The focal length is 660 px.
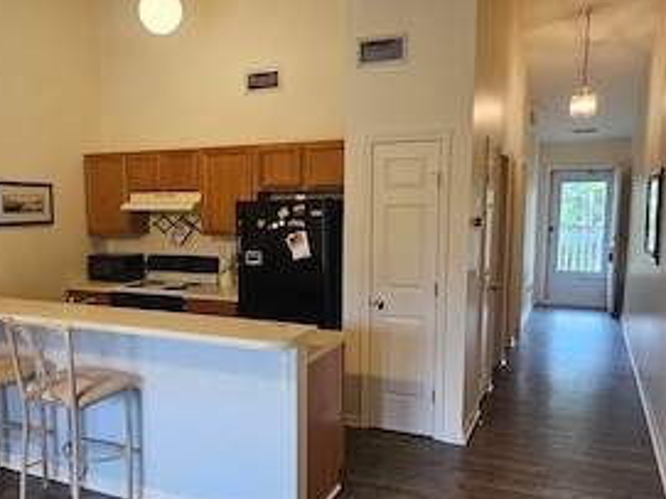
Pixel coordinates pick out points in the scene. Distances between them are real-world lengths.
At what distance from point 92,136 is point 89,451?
10.6ft

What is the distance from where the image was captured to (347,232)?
14.6 feet

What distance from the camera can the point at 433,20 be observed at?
4.11m

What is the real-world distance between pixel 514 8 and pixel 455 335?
3201 mm

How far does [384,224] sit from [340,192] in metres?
0.77

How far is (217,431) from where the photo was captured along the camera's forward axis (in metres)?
3.09

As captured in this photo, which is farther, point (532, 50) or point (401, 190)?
point (532, 50)

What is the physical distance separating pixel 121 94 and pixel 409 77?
2767 mm

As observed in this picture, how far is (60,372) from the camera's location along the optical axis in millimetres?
3006

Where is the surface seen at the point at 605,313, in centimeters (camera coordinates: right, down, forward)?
(401, 99, 1064)

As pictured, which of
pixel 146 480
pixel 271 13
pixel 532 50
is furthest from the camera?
pixel 532 50

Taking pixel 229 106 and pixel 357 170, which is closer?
pixel 357 170

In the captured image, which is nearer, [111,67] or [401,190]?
[401,190]

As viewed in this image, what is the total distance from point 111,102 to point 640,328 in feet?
16.9

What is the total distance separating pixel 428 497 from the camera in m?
3.49

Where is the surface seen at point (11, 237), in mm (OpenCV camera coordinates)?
(-2534, -99, 4874)

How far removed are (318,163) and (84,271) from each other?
2.34m

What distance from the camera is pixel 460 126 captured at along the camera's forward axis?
13.5 feet

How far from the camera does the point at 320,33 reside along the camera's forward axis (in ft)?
16.5

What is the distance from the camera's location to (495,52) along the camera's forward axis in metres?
4.82

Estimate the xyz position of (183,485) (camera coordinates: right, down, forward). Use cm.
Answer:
(-76, 119, 319)

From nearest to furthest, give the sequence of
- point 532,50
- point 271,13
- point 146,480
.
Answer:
point 146,480
point 271,13
point 532,50

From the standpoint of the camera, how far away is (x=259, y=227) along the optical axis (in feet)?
15.4
